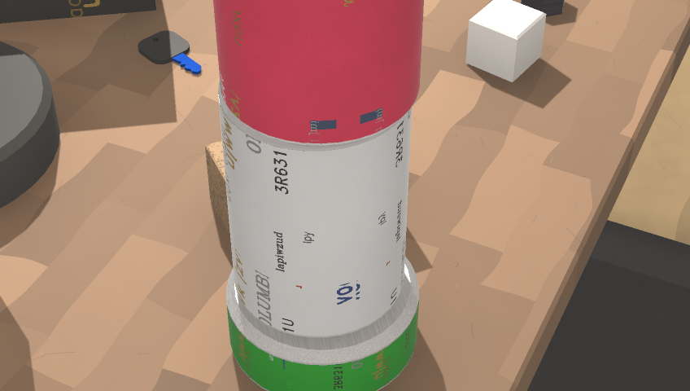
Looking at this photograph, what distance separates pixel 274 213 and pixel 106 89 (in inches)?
10.45

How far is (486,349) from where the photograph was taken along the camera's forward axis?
558 mm

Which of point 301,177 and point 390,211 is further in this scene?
point 390,211

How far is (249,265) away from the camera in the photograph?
0.500 metres

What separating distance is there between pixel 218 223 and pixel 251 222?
14.1 cm

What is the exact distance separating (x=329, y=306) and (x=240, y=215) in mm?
53

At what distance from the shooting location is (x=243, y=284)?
514 mm

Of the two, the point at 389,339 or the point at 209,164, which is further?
the point at 209,164

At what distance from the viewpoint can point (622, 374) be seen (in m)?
1.367

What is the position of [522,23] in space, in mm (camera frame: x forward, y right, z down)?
(694, 100, -97)

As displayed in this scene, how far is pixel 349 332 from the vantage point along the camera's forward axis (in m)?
0.513

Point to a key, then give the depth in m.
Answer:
[168,50], 0.724 m

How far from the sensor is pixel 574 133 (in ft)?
2.203

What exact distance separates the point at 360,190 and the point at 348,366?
0.090m

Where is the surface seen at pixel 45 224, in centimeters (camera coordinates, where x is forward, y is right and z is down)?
(61.9, -15.0, 1.4)

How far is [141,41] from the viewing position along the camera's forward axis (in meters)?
0.731

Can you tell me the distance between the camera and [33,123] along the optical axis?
2.051ft

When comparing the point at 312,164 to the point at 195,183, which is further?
the point at 195,183

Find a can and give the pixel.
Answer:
(316,227)
